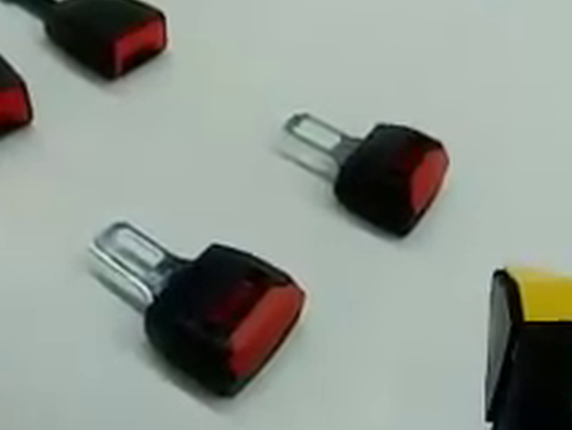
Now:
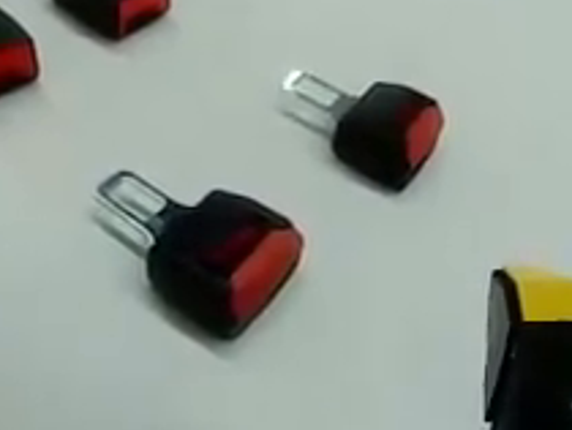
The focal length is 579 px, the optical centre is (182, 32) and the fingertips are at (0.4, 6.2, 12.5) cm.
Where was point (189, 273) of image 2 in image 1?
[188, 333]
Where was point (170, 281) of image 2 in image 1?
[169, 340]
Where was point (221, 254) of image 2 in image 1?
[221, 313]
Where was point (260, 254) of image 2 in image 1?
[260, 312]
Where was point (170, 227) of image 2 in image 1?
[169, 283]
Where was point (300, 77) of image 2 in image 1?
[301, 118]
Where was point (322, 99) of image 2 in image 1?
[324, 142]
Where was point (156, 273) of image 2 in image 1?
[155, 330]
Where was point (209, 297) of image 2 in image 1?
[208, 357]
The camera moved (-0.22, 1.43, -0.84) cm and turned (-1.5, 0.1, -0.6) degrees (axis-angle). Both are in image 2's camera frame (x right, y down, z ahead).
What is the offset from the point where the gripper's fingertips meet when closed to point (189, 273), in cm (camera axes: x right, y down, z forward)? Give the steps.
Same point in image 1: (188, 333)
Lens distortion: too large to triangulate
Depth by eye ~ 19.7 cm
Right of the camera ~ 0.2 cm
Down from the camera ~ 8.8 cm
From the fingertips = (right, down, depth) - fingertips = (0.2, 8.8, 19.7) - (0.4, 6.2, 12.5) = (-0.2, 2.6, 7.2) cm
Between the fingers? no
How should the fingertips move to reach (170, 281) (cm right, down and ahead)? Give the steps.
Same point in image 1: (169, 340)
Lens distortion: too large to triangulate
Depth by eye ~ 20.1 cm
Right of the camera ~ -0.5 cm
Down from the camera ~ 9.3 cm
From the fingertips = (right, down, depth) - fingertips = (-0.5, 9.3, 20.1) - (0.4, 6.2, 12.5) = (-0.9, 3.1, 7.6) cm
Between the fingers? no
